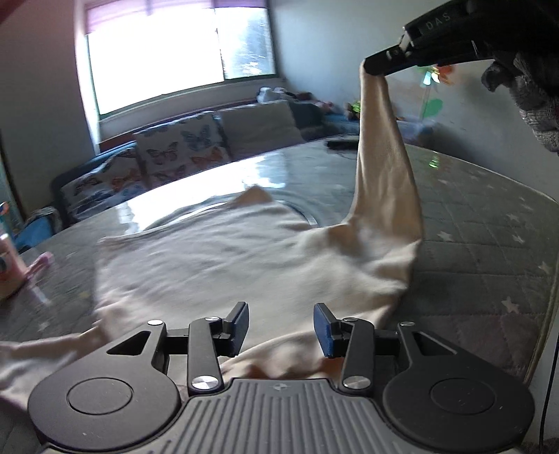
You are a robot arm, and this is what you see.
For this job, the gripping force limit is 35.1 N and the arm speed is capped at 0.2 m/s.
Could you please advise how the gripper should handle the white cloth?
Pinch a raised fold gently and lift slowly so that the cloth doesn't snag or drag.
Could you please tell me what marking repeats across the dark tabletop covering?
Small light stars
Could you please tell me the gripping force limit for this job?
The gripping force limit is 35.1 N.
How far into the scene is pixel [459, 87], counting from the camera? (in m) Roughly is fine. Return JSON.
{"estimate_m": 1.1}
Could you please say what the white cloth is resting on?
The white cloth is resting on a dark grey table surface with a star pattern.
